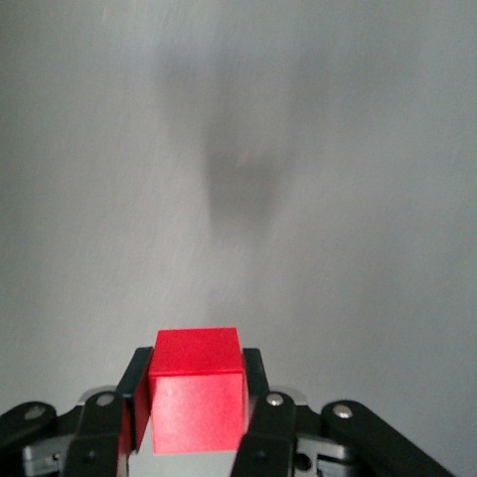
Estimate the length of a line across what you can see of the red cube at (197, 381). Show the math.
True span ≈ 4.5 cm
Edges: (195, 329), (201, 452)
Span in the image = √((201 − 195)² + (452 − 329)²) = 123 px
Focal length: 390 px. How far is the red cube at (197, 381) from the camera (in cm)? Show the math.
Depth = focal length × true span ÷ span in the image = 390 × 4.5 ÷ 123 = 14.3 cm
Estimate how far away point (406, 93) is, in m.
0.22
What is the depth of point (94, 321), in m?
0.27
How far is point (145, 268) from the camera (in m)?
0.26
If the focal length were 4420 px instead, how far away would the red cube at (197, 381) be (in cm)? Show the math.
Depth = focal length × true span ÷ span in the image = 4420 × 4.5 ÷ 123 = 161.7 cm
